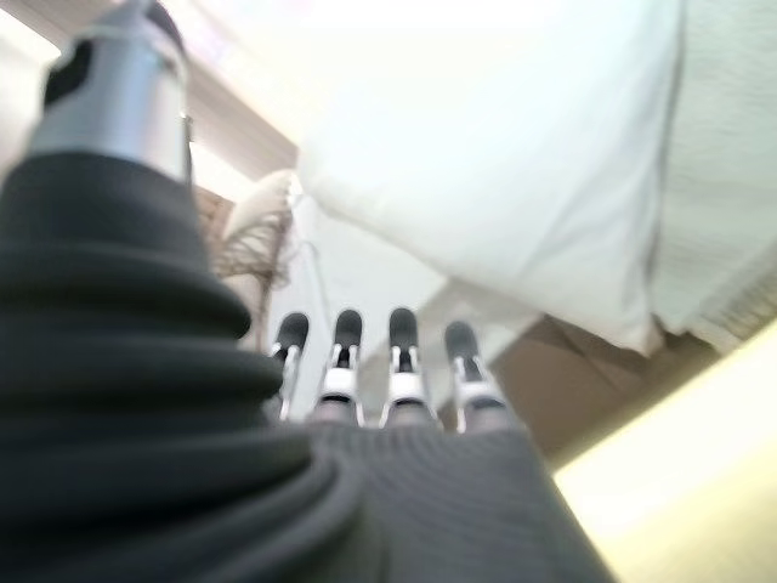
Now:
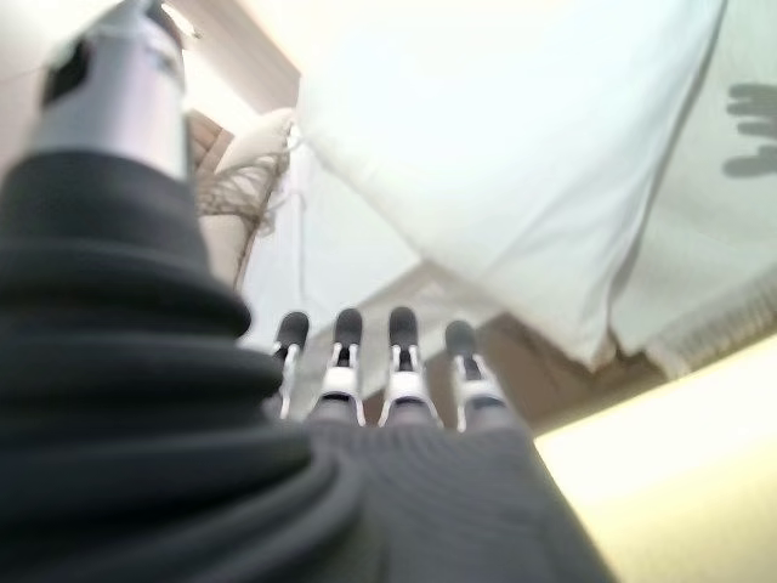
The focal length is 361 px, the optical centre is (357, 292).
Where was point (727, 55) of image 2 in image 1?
[698, 53]
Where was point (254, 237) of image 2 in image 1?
[270, 291]
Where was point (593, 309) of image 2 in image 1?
[630, 296]
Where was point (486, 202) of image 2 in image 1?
[504, 215]
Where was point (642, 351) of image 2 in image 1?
[688, 330]
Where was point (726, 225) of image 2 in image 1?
[736, 199]
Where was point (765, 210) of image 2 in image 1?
[768, 179]
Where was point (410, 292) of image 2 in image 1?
[440, 314]
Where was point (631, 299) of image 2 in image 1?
[665, 281]
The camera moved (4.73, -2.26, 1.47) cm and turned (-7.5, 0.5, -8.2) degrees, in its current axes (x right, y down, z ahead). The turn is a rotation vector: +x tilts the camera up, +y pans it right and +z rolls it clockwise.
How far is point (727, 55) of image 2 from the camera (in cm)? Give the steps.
Same point in image 1: (698, 53)
Lens distortion: too large to triangulate
Estimated depth ≈ 36.1 cm
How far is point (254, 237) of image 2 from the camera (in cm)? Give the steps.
Same point in image 1: (270, 291)
Lens distortion: small
Without the rotation = (270, 291) rotated by (7.5, -0.5, 8.2) degrees = (270, 231)
Disparity in x = 270 − 254 = 16 px
Pixels from centre = 270 − 357 = -87 px
Depth = (focal length × move right − pixels from centre × move ahead) / disparity = (361 × 4.73 − (-87) × 1.47) / 16 = (1707.53 − (-127.89)) / 16 = 1835.42 / 16 = 114.7 cm
